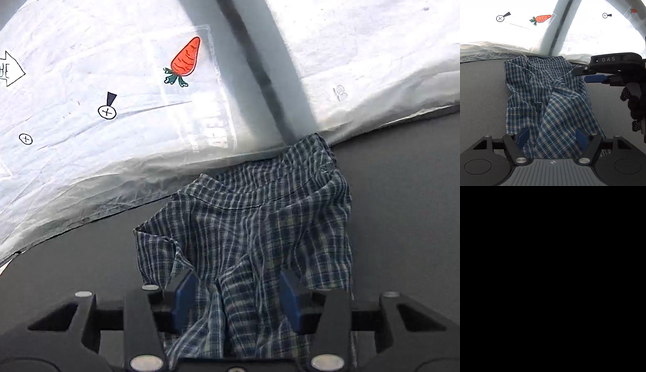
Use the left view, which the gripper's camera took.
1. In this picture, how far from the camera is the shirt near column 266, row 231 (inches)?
About 10.0 in.
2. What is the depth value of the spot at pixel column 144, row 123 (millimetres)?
About 407 mm.
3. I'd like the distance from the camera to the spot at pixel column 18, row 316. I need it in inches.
About 16.5 in.
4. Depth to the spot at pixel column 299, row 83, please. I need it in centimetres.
About 33.1 cm.
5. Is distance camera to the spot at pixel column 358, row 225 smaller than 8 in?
No.
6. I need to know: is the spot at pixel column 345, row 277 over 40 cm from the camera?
No.
